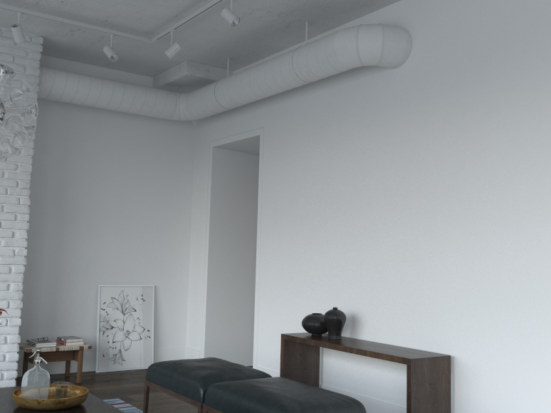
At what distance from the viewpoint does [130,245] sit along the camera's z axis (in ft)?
22.5

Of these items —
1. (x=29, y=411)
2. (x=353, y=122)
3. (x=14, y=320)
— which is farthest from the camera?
(x=14, y=320)

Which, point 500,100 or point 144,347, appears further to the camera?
point 144,347

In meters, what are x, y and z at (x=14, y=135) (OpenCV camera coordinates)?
(-1.38, -0.37, 3.29)

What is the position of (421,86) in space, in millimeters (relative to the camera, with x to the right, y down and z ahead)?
(1066, -880, 4630)

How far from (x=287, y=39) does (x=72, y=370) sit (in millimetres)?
3927

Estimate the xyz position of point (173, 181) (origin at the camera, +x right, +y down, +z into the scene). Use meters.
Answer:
(-1.17, -0.29, 7.21)

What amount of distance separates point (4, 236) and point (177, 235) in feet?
6.90

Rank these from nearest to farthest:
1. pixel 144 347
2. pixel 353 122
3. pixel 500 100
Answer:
pixel 500 100 → pixel 353 122 → pixel 144 347

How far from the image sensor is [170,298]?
712 cm

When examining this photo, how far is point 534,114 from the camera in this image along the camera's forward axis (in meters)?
3.88

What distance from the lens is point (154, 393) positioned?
5.61 m

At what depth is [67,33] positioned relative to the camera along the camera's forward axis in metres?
5.73

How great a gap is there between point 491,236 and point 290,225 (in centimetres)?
212

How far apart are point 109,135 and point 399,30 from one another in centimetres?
347

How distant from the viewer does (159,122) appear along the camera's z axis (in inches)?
281

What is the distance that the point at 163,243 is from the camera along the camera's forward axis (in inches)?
280

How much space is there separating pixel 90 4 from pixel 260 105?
1969mm

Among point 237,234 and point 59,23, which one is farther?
point 237,234

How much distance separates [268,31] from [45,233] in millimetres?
3003

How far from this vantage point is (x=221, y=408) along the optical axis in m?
3.72

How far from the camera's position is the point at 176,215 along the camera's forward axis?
7212 mm

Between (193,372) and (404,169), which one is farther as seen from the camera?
(404,169)
